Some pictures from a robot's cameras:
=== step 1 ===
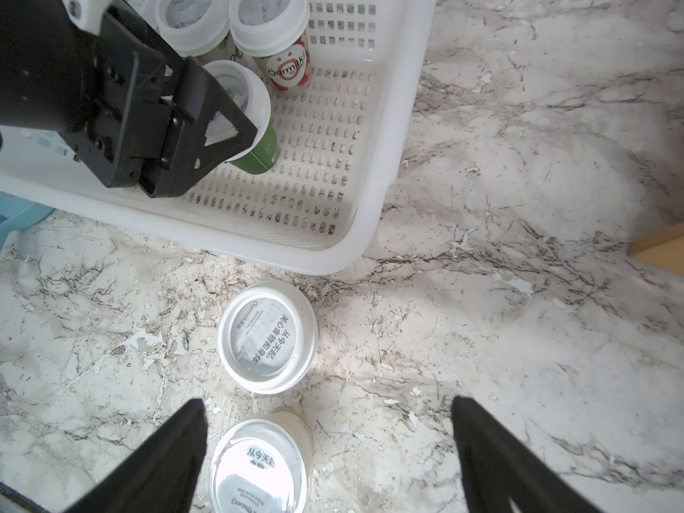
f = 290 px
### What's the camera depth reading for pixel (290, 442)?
Roughly 19.6 cm from the viewpoint.

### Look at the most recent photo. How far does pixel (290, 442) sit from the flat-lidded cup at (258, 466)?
They're about 2.7 cm apart.

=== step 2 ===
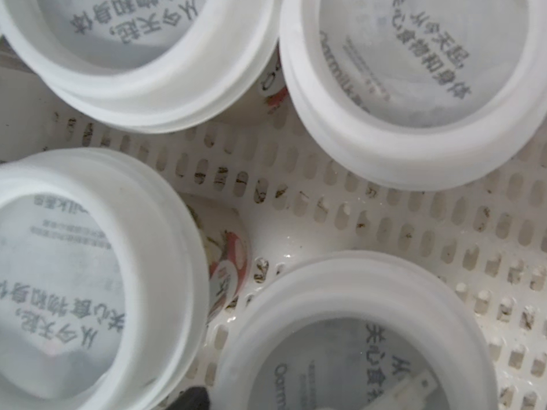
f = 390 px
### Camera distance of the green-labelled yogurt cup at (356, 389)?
Roughly 9.1 cm from the viewpoint.

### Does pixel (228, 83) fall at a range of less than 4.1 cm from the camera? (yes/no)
No.

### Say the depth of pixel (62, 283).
It's 11.5 cm away.

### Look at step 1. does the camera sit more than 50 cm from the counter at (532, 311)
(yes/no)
No.

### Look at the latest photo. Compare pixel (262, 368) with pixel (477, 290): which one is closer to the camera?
That's pixel (262, 368).

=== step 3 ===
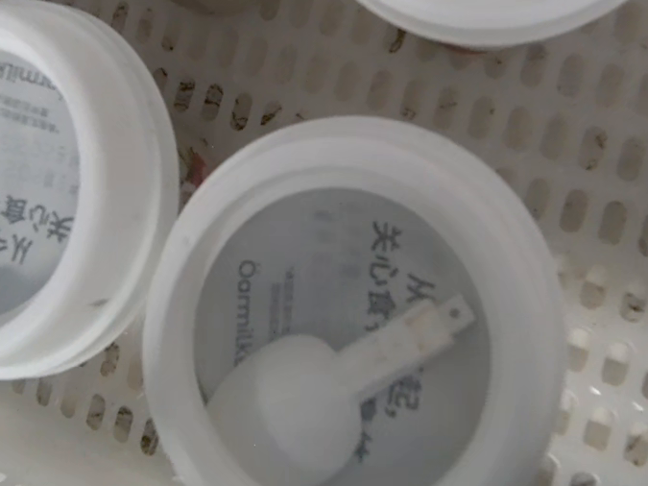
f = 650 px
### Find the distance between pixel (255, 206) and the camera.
Close to 10.4 cm.

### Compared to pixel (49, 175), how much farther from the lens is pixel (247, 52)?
7.2 cm, approximately.

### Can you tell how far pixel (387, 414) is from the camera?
Maybe 10.8 cm.

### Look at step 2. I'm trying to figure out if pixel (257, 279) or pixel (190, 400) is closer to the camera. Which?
Pixel (190, 400) is nearer.

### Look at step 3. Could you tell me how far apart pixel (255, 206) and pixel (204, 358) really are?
Approximately 2.6 cm.

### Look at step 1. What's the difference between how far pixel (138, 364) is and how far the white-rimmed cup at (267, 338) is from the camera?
by 7.8 cm

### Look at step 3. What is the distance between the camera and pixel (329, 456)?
That's 10.8 cm.

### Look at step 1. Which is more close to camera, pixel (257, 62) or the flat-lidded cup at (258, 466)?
It looks like the flat-lidded cup at (258, 466) is nearer.

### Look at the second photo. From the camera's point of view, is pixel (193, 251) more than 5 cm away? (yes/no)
Yes.

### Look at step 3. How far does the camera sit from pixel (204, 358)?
Estimated at 11.1 cm.

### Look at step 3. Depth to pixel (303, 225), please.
Roughly 10.9 cm.

